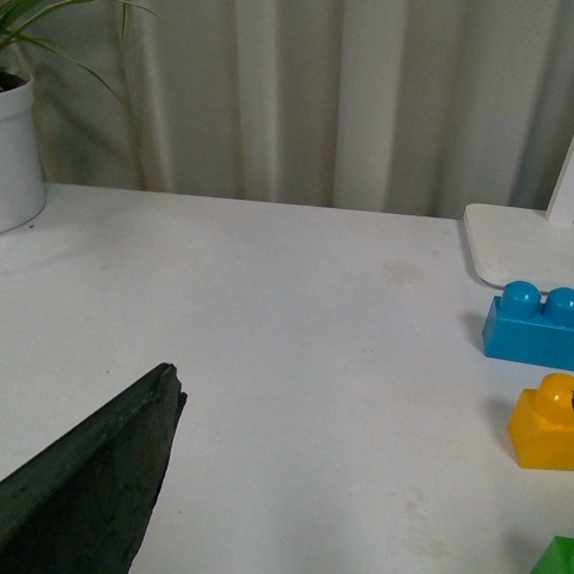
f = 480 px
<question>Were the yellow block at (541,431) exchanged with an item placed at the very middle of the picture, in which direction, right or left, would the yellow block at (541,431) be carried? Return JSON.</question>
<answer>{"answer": "left"}</answer>
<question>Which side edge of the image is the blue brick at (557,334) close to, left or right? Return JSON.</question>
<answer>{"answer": "right"}</answer>
